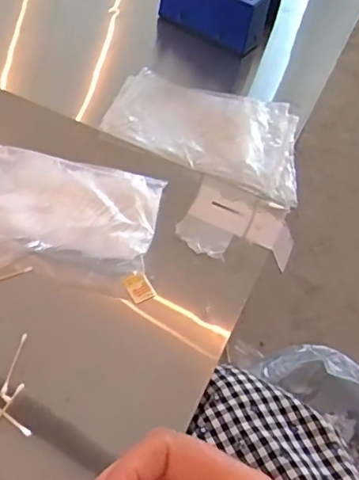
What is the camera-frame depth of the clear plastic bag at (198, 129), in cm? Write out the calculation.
Edges: (101, 120), (297, 201)
True span across the line of sight ≈ 33.9 cm
Apparent span = √((297 - 101)² + (201 - 120)²) = 212 px
Focal length ≈ 510 px
Depth = focal length × true span / apparent span = 510 × 33.9 / 212 = 81.6 cm
